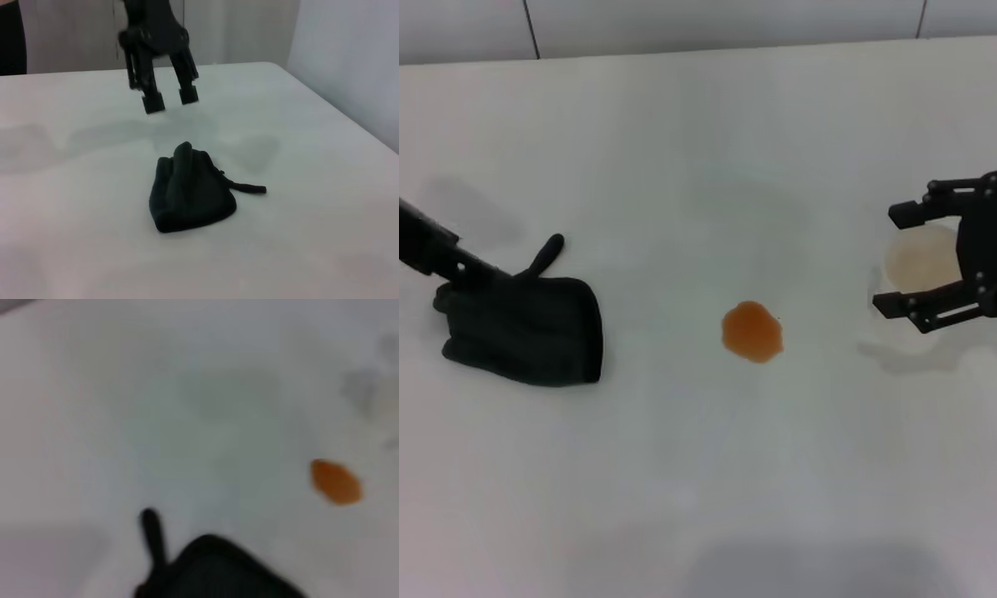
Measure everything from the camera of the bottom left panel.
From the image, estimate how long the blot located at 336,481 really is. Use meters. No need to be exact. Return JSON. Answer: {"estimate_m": 0.06}
